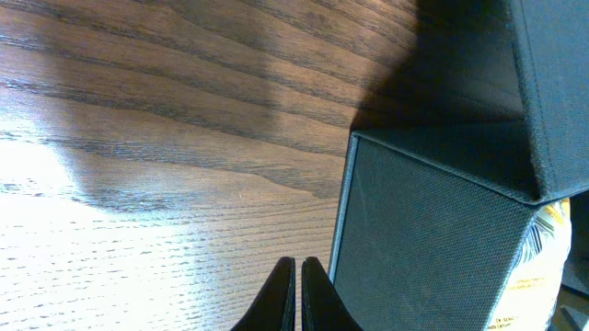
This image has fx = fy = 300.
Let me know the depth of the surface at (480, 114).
195 millimetres, roughly.

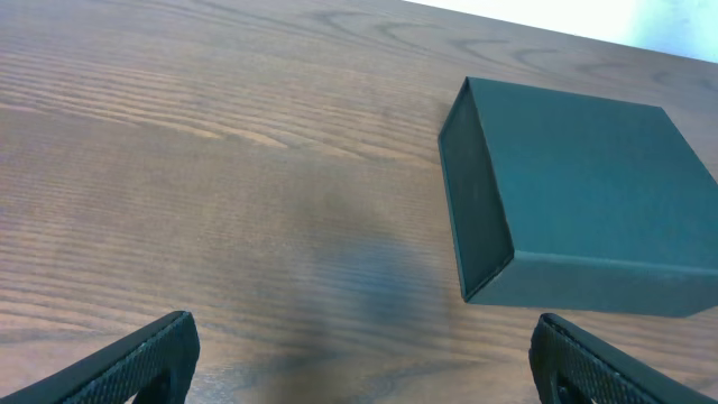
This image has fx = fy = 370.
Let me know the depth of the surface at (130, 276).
256 millimetres, roughly.

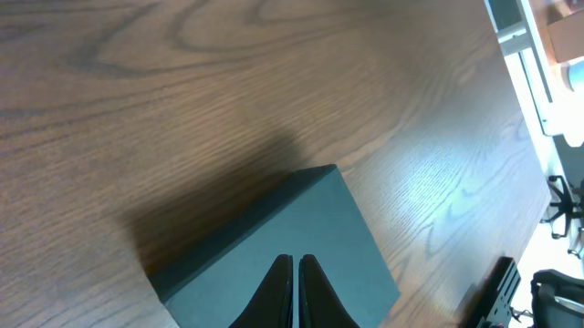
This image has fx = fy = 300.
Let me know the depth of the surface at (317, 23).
431 millimetres, roughly.

